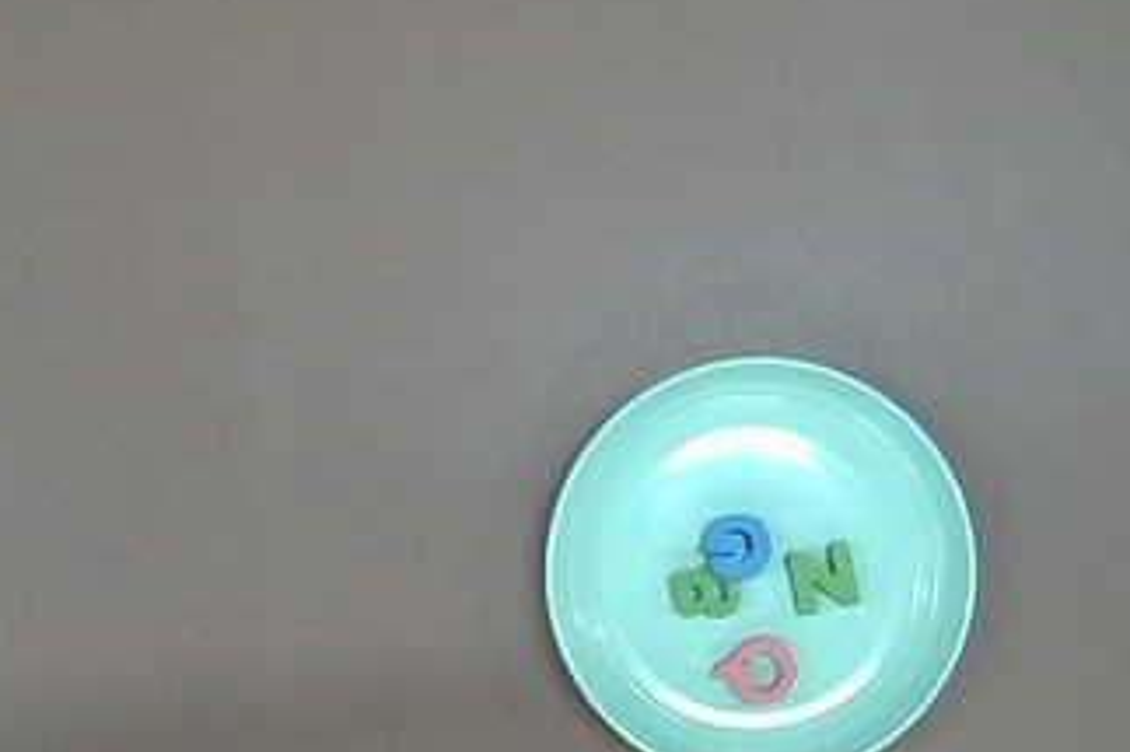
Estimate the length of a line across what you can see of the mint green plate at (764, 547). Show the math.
Real span ≈ 19.7 cm
Edge pixels: (547, 573), (974, 573)
Apparent span = 974 − 547 = 427 px
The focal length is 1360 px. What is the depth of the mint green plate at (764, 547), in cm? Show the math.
Distance from the camera = focal length × real span / apparent span = 1360 × 19.7 / 427 = 62.7 cm
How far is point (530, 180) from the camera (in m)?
0.651
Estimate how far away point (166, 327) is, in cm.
65.7
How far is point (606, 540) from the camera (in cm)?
64.4
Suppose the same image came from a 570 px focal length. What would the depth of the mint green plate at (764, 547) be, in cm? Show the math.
Distance from the camera = focal length × real span / apparent span = 570 × 19.7 / 427 = 26.3 cm
